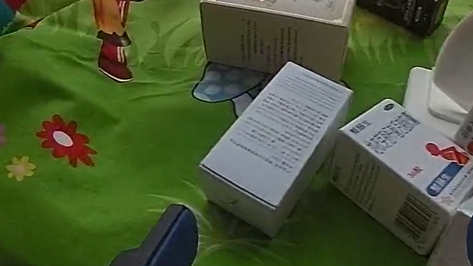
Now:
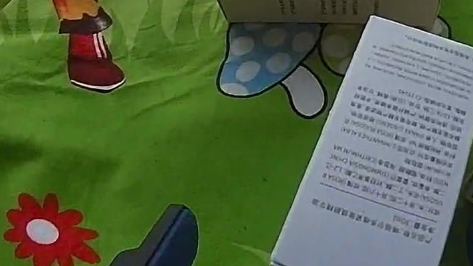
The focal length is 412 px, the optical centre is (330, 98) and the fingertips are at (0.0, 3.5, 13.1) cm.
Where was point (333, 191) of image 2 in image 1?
[242, 137]
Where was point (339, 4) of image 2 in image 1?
[278, 60]
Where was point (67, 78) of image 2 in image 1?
[96, 65]
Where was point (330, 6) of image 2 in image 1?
[272, 61]
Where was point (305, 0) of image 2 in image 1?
[258, 54]
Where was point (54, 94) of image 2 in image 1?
[86, 71]
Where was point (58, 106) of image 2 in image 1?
[88, 78]
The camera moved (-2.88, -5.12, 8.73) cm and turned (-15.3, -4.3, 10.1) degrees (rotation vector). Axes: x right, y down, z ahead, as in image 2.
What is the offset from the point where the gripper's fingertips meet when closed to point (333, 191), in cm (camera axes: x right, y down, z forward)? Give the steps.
In image 1: (242, 137)
Lens distortion: small
Corrected for the turn = (242, 137) rotated by (15.3, 4.3, -10.1) degrees = (272, 39)
Parallax in y = 39 - 191 = -152 px
Pixels from centre = 39 - 98 = -59 px
Depth = (focal length * move down - pixels from centre * move ahead) / parallax = (412 * (-5.12) - (-59) * 8.73) / (-152) = (-2109.44 - (-515.07)) / (-152) = -1594.37 / (-152) = 10.5 cm
Right of the camera = (x - centre x) * depth / focal length = (333 - 330) * 10.5 / 412 = 0.1 cm
Down from the camera = (y - centre y) * depth / focal length = (191 - 98) * 10.5 / 412 = 2.4 cm
From the fingertips = (right, down, depth) - fingertips = (0.1, 2.4, 10.5) - (0.0, 3.5, 13.1) = (0.1, -1.1, -2.6) cm
Would closing now pinch that exact spot? maybe
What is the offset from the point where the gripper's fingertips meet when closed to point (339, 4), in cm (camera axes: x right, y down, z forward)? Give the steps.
In image 1: (278, 60)
Lens distortion: small
Corrected for the turn = (278, 60) rotated by (15.3, 4.3, -10.1) degrees = (291, -48)
Parallax in y = -48 - 4 = -52 px
Pixels from centre = -48 - 98 = -146 px
Depth = (focal length * move down - pixels from centre * move ahead) / parallax = (412 * (-5.12) - (-146) * 8.73) / (-52) = (-2109.44 - (-1274.58)) / (-52) = -834.86 / (-52) = 16.1 cm
Right of the camera = (x - centre x) * depth / focal length = (339 - 330) * 16.1 / 412 = 0.4 cm
Down from the camera = (y - centre y) * depth / focal length = (4 - 98) * 16.1 / 412 = -3.7 cm
From the fingertips = (right, down, depth) - fingertips = (0.4, -3.7, 16.1) - (0.0, 3.5, 13.1) = (0.4, -7.2, 3.0) cm
Would closing now pinch that exact spot? no
